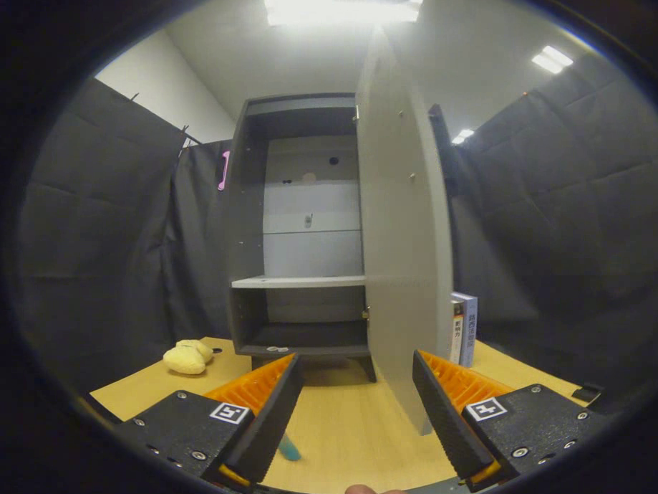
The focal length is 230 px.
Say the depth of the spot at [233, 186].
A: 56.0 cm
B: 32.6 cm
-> A: 56.0 cm
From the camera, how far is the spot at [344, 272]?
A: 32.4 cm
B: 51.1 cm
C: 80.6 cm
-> C: 80.6 cm
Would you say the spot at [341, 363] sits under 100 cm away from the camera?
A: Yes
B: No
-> A: Yes
